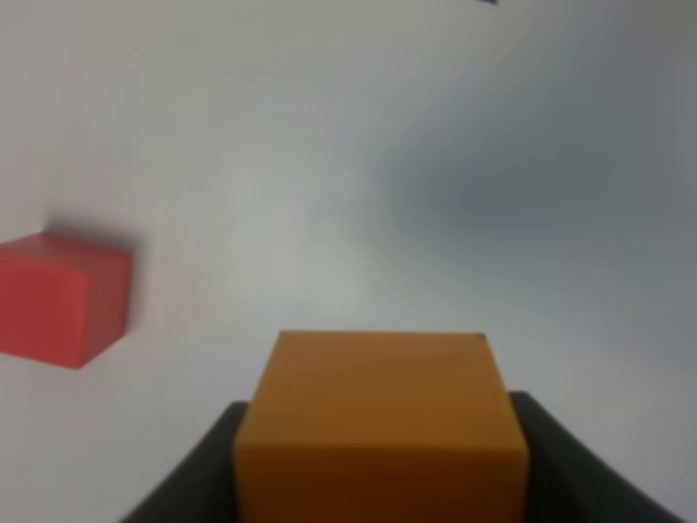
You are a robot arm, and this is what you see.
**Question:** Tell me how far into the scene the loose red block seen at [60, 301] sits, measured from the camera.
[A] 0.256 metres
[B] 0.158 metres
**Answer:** [A]

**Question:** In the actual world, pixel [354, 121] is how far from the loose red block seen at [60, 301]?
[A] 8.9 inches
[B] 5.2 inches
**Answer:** [B]

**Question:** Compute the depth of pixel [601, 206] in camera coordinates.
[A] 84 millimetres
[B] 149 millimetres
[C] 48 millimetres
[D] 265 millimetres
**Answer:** [D]

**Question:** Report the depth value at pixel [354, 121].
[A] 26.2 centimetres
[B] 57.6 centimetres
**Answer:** [A]

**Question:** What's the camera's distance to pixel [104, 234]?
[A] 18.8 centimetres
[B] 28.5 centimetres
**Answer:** [B]

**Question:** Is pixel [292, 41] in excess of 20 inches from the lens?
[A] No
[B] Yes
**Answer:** [A]

